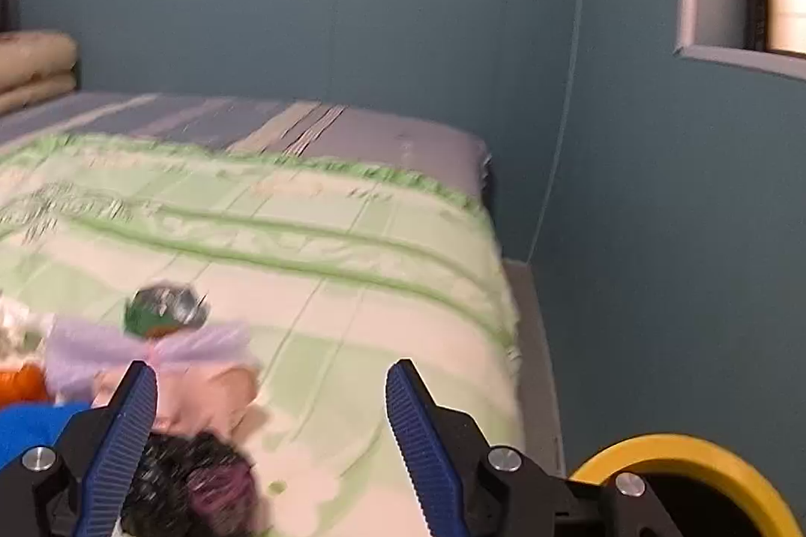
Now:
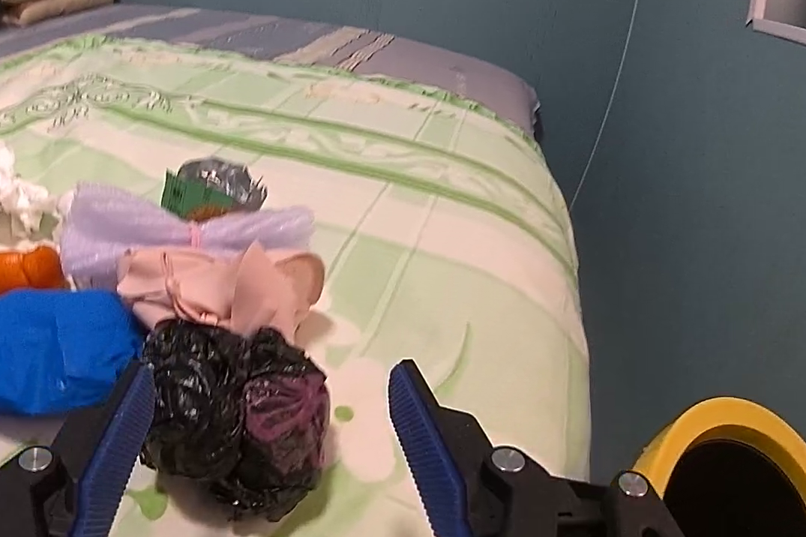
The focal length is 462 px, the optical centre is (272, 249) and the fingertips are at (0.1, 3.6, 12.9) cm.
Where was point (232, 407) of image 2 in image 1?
[180, 490]
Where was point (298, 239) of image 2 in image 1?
[236, 348]
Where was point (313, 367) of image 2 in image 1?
[241, 458]
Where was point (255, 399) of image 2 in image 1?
[196, 484]
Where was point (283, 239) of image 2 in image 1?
[222, 350]
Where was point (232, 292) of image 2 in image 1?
[178, 404]
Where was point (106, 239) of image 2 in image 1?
[80, 360]
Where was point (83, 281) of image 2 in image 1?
[65, 396]
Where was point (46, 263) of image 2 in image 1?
[33, 379]
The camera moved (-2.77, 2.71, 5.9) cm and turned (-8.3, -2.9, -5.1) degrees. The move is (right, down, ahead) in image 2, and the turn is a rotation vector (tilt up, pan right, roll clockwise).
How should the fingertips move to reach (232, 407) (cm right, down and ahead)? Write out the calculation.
Match in image 1: (180, 490)
Lens distortion: too large to triangulate
Depth ≈ 14.7 cm
Right of the camera ≈ -1.3 cm
Down from the camera ≈ 5.3 cm
From the fingertips = (right, down, depth) - fingertips = (-1.3, 5.3, 14.7) - (0.1, 3.6, 12.9) = (-1.4, 1.7, 1.8) cm
Between the fingers? no
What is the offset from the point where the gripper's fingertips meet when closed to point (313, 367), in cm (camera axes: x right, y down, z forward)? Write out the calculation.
Match in image 1: (241, 458)
Lens distortion: too large to triangulate
Depth ≈ 17.1 cm
Right of the camera ≈ 1.6 cm
Down from the camera ≈ 4.5 cm
From the fingertips = (right, down, depth) - fingertips = (1.6, 4.5, 17.1) - (0.1, 3.6, 12.9) = (1.5, 0.9, 4.2) cm
Between the fingers? no
